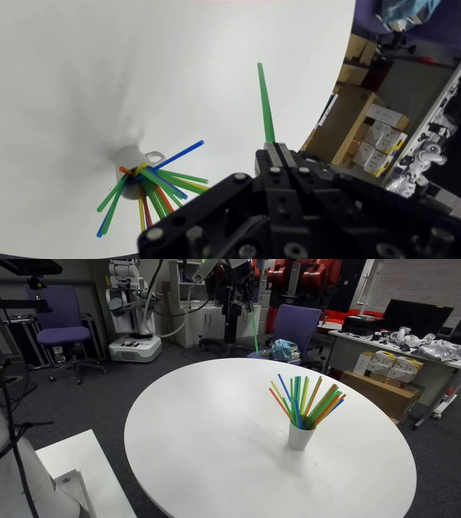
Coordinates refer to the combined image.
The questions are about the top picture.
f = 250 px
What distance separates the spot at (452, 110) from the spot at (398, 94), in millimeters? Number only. 934
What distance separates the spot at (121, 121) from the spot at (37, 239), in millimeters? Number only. 332
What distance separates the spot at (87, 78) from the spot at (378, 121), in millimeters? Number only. 2246
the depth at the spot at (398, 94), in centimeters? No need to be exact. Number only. 268
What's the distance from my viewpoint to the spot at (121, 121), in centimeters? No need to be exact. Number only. 55
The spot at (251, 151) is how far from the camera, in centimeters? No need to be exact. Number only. 83
